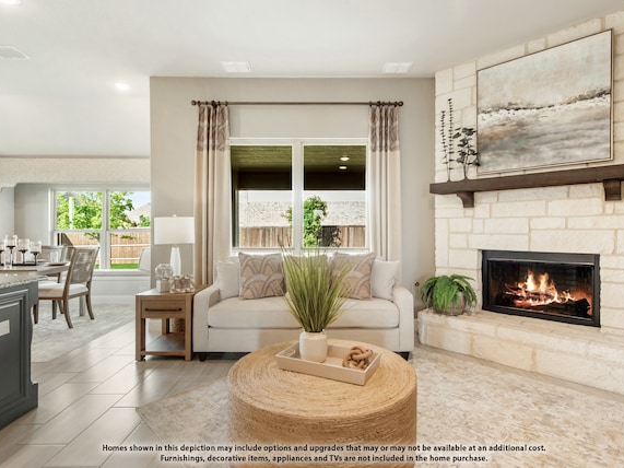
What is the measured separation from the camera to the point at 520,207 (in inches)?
125

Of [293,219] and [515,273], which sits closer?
[515,273]

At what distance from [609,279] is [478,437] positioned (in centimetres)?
184

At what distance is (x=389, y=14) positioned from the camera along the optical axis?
2.75 metres

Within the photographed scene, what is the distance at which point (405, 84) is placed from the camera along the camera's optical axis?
392cm

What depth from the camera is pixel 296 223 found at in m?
4.15

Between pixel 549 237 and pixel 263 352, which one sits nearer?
pixel 263 352

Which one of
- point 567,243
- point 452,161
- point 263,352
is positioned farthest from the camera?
point 452,161

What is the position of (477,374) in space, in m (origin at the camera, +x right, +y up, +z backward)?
(1.28, -1.09, -2.72)

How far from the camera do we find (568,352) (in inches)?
102

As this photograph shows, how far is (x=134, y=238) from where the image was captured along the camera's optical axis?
6164 millimetres

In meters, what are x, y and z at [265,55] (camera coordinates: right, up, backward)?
(-0.45, 1.72, -3.45)

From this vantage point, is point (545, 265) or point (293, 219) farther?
point (293, 219)

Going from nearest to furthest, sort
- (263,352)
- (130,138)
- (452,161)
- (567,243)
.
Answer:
(263,352), (567,243), (452,161), (130,138)

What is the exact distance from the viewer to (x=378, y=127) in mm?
3860

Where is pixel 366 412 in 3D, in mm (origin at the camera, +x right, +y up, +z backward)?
(209, -681, -1350)

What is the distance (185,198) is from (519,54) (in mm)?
3611

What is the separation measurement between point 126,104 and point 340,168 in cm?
304

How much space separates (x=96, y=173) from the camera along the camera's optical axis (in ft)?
18.7

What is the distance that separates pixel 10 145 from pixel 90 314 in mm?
3095

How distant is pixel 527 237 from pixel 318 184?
2218mm

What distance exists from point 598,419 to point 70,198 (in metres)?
7.30

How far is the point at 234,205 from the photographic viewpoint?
13.7 feet
